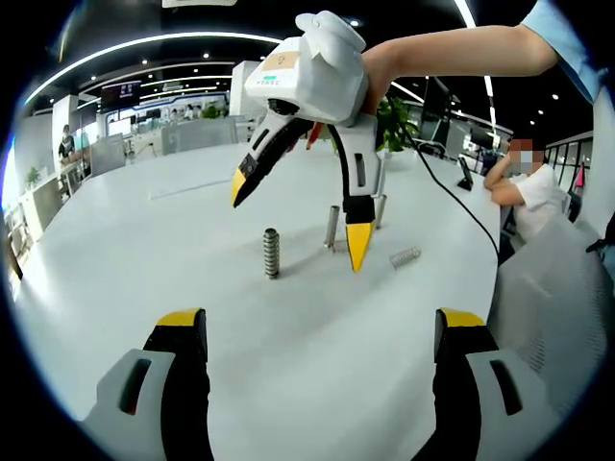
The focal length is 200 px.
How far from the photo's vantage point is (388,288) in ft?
0.696

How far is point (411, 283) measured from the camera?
0.220m

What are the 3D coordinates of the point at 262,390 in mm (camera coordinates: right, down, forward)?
(-39, 121, 108)

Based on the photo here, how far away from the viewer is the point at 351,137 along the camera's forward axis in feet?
0.488

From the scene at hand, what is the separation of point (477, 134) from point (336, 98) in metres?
5.778

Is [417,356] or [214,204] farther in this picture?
[214,204]

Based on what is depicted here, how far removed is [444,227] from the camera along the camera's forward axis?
0.361 meters

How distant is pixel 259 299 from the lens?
187mm

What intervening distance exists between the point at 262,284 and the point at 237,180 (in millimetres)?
117

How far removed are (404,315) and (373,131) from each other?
0.577ft

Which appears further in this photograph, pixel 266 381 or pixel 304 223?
pixel 304 223

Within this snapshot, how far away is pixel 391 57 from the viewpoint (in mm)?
135

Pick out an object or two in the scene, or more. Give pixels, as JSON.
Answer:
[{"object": "seated person", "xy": [524, 182]}]

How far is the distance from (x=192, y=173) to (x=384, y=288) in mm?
583

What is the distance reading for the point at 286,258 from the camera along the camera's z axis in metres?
0.244

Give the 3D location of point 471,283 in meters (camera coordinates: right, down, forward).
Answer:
(0.221, 0.084, 0.218)

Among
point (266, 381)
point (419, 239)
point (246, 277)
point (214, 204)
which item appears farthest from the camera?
point (214, 204)

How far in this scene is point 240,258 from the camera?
9.24 inches
